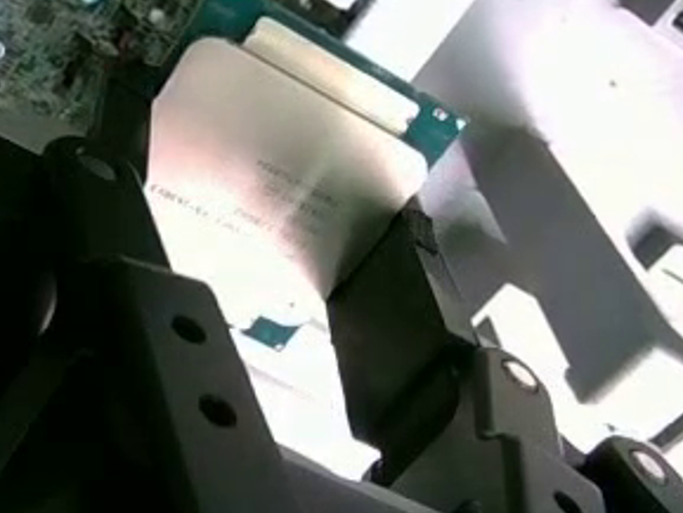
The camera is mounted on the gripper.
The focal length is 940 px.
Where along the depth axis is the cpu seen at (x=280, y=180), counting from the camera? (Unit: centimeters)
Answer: about 14.7 centimeters
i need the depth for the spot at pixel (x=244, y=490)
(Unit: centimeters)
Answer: about 7.3 centimeters
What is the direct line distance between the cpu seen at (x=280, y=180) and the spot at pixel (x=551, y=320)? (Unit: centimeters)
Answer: about 19.1 centimeters
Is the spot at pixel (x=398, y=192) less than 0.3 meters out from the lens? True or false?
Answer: true
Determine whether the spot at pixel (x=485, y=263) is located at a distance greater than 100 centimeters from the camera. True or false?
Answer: false
